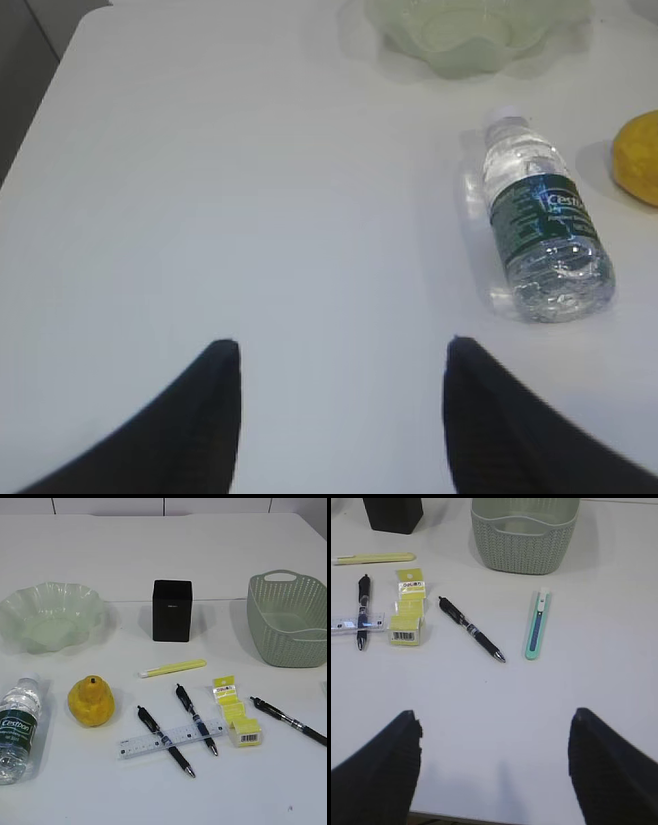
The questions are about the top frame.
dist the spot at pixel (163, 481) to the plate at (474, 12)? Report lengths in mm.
617
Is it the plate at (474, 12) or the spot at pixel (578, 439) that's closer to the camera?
spot at pixel (578, 439)
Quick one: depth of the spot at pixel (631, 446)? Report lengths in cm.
32.5
